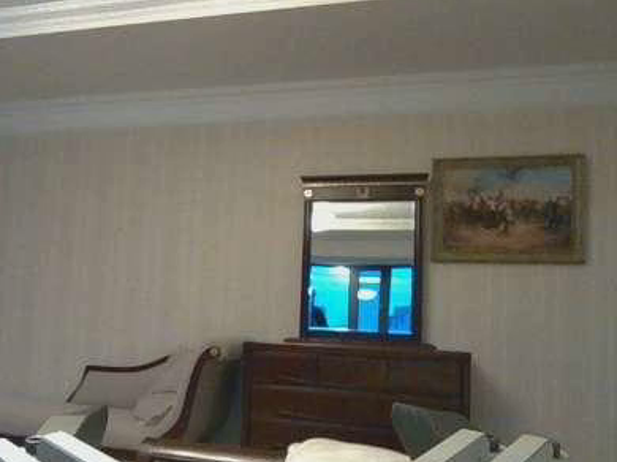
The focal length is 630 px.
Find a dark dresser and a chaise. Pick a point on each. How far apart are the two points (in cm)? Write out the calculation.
Dark dresser: pixel (336, 391), depth ≈ 316.7 cm
Chaise: pixel (171, 399), depth ≈ 329.9 cm
Gap across the image ≈ 84.7 cm
Depth gap = 329.9 - 316.7 = 13.2 cm
Distance = sqrt(gap across the image^2 + depth gap^2) = sqrt(84.7^2 + 13.2^2) = 85.7 cm
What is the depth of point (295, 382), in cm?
323.5
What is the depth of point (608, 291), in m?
3.275
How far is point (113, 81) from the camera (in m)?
3.939
